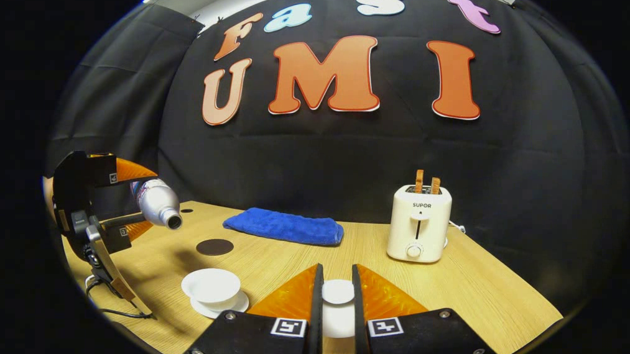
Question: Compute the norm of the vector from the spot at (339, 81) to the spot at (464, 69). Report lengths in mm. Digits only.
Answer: 371

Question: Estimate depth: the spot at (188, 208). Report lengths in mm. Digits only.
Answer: 687

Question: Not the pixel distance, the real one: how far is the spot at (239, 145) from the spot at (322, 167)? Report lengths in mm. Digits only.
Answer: 309

